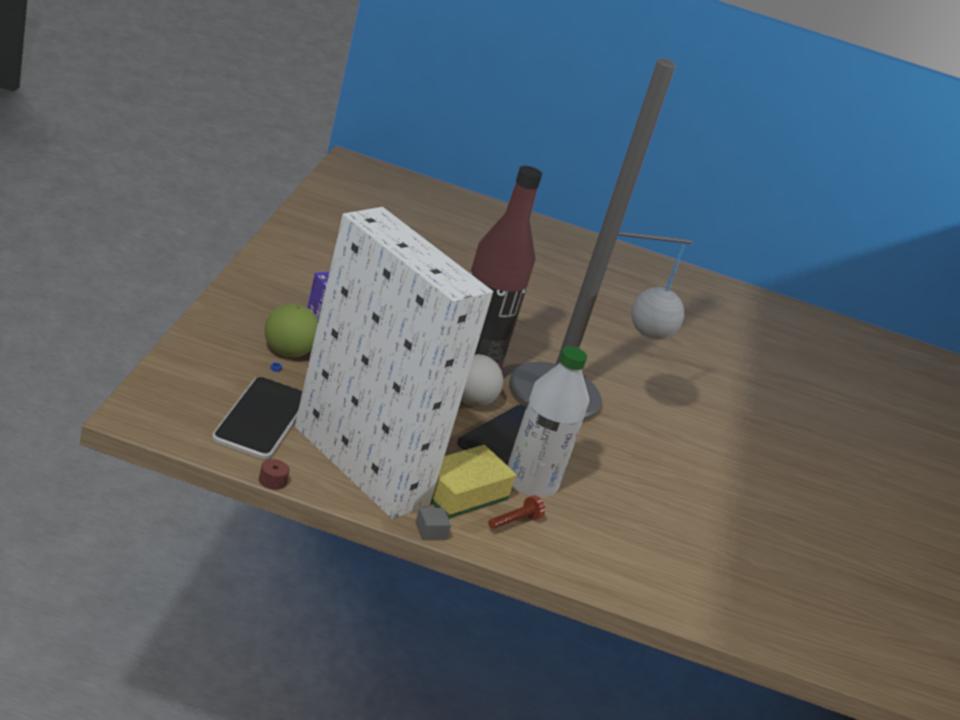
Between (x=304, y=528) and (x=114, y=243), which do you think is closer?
(x=304, y=528)

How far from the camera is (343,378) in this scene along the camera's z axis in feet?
5.313

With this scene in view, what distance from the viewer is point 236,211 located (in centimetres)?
357.2

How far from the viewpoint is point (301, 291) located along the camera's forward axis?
6.491 feet

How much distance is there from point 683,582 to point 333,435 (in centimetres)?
43.8

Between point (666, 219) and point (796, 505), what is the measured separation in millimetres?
661

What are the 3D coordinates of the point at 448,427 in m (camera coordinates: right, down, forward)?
(-0.035, 0.075, 1.583)

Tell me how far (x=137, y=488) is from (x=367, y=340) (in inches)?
45.73

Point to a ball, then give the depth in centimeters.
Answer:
(482, 382), 180.3 centimeters

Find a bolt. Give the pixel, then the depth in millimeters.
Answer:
(528, 510), 1656 millimeters

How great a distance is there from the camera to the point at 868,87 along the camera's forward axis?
85.45 inches

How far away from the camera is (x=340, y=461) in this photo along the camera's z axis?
165.6 centimetres

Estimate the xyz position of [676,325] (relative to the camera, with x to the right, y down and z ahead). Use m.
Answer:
(0.247, -0.043, 1.798)

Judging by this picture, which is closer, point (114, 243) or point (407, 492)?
point (407, 492)

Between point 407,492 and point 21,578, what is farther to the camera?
point 21,578

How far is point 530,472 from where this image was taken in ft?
5.569

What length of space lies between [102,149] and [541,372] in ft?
6.917

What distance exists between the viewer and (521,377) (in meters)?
1.907

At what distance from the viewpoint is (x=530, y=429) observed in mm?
1677
